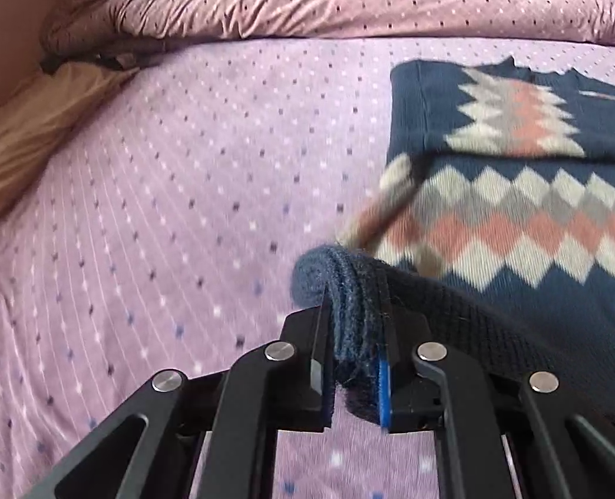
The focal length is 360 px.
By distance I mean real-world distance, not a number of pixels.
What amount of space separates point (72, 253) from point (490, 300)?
16.60 inches

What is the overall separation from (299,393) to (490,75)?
0.542m

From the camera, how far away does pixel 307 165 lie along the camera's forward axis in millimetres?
400

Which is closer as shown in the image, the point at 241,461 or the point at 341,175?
the point at 241,461

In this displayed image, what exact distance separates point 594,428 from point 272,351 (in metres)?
0.073

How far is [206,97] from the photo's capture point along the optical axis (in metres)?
0.568

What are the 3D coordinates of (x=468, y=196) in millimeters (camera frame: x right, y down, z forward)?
(149, -47, 313)

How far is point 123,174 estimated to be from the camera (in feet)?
1.497

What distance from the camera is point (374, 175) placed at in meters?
0.370

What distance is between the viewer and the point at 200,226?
0.354 meters

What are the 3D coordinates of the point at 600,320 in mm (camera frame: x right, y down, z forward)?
(210, 63, 201)

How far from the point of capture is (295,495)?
186 mm

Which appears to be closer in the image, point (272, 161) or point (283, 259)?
point (283, 259)

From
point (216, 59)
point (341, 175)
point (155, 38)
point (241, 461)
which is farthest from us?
point (155, 38)

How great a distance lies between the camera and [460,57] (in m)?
0.528

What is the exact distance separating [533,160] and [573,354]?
0.736 ft

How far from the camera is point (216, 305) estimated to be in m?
0.288

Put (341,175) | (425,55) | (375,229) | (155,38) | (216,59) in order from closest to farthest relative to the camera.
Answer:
1. (375,229)
2. (341,175)
3. (425,55)
4. (216,59)
5. (155,38)

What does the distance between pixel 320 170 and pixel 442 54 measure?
369 mm

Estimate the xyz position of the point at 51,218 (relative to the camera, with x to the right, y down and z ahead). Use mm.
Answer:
(-358, -26, 415)

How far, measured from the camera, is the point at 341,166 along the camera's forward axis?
38.8cm

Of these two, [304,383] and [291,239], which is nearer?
[304,383]

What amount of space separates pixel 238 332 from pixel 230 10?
694 millimetres
